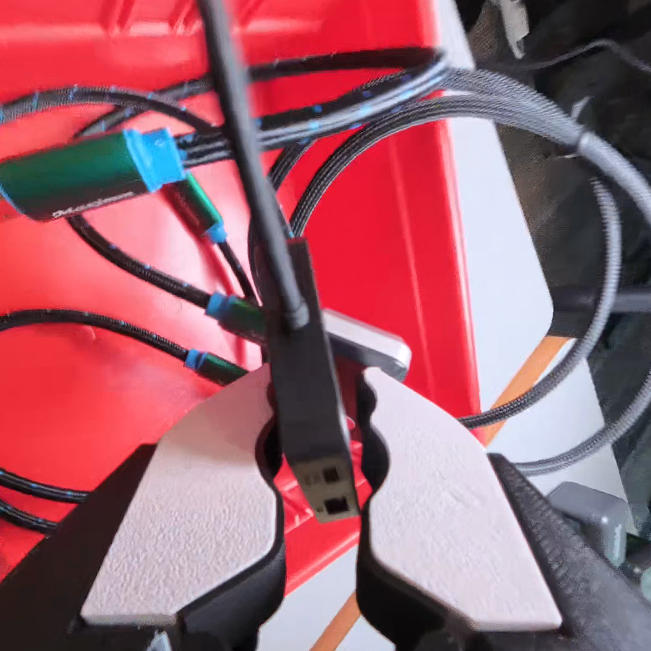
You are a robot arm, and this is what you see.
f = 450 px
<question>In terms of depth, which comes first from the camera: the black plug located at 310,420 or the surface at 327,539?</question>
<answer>It looks like the black plug located at 310,420 is nearer.</answer>
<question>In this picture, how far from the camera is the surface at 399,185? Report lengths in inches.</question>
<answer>Approximately 8.5 in.</answer>
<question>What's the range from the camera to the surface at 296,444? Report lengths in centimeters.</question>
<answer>That's 8.3 cm.</answer>
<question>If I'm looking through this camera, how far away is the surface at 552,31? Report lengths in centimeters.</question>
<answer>Looks like 152.4 cm.</answer>
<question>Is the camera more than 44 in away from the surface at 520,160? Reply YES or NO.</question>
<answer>YES</answer>
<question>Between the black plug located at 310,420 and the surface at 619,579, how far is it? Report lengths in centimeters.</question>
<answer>That's roughly 5.7 cm.</answer>
